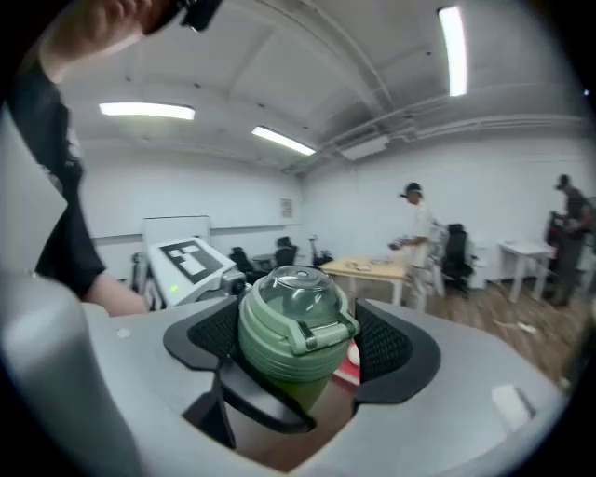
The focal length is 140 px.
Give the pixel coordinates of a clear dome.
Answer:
(300, 296)

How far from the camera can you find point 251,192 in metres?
3.384

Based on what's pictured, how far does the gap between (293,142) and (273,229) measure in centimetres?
230.7

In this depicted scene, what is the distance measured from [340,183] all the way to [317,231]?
1.544 meters

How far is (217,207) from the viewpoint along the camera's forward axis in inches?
110.82

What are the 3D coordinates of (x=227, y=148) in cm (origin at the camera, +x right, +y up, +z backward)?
(-147.8, 182.7, -257.7)

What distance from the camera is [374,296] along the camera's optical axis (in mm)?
2246

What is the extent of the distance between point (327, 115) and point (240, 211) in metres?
2.811

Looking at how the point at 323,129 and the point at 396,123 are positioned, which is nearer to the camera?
the point at 396,123

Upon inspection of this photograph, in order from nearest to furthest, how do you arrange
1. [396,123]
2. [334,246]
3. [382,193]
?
[396,123] < [382,193] < [334,246]

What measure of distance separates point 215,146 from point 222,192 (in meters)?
0.993

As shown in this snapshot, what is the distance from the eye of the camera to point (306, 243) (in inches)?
181.27

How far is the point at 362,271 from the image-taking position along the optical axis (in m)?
1.493

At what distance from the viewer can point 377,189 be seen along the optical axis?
112.67 inches

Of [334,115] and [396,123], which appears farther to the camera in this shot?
[334,115]

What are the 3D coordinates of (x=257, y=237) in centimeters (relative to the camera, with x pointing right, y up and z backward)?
(-101.1, -8.6, -355.8)

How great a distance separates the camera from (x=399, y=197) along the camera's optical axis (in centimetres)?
252.6

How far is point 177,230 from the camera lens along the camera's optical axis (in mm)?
2148
